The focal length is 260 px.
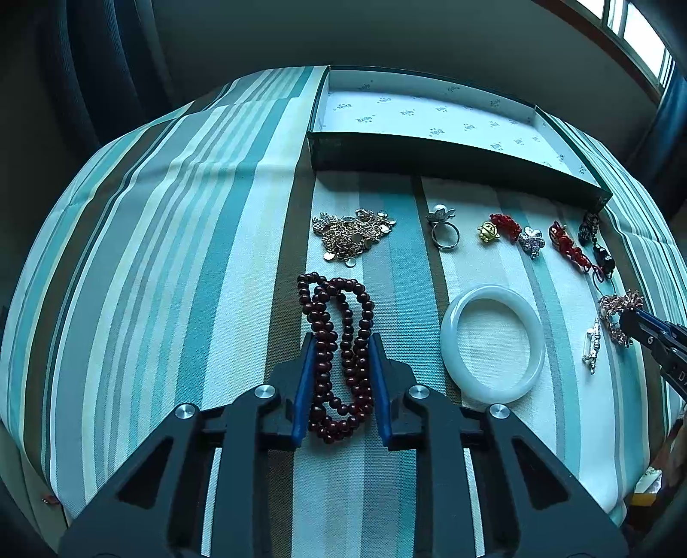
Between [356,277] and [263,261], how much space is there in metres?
0.056

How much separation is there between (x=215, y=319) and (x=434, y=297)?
12.4 cm

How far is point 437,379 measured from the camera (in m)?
0.120

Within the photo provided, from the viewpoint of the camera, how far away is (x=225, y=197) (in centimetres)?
18.3

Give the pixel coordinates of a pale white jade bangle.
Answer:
[494,343]

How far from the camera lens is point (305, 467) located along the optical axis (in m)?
0.098

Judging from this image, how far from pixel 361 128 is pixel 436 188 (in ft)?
0.347

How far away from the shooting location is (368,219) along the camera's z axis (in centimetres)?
17.0

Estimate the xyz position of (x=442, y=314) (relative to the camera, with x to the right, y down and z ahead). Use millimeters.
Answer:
(55, 20, 138)

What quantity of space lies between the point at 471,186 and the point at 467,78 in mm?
661

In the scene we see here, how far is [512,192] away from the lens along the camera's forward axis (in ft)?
0.636

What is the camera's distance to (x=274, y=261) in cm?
15.4

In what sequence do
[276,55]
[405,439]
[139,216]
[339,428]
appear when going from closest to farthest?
[405,439]
[339,428]
[139,216]
[276,55]

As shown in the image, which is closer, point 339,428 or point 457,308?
point 339,428

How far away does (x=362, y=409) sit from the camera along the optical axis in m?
0.110

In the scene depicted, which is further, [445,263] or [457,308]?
[445,263]

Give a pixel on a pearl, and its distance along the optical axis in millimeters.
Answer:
[444, 228], 169 millimeters

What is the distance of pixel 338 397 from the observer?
11.3 cm

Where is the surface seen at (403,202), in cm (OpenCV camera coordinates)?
(4.4, -5.4, 18.1)
